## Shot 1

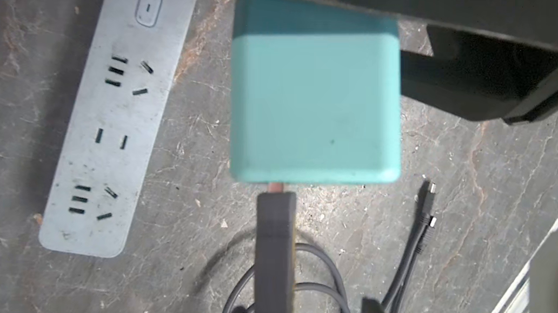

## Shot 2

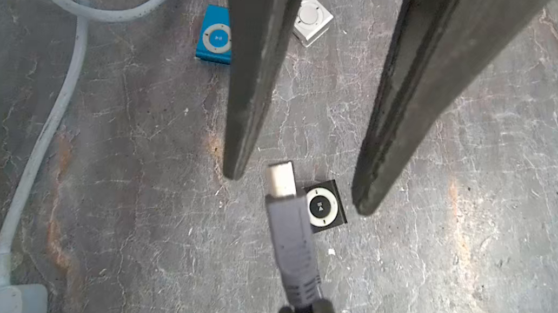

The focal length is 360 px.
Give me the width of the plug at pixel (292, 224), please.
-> 1.0 centimetres
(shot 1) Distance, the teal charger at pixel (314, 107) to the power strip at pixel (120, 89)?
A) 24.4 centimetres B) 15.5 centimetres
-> B
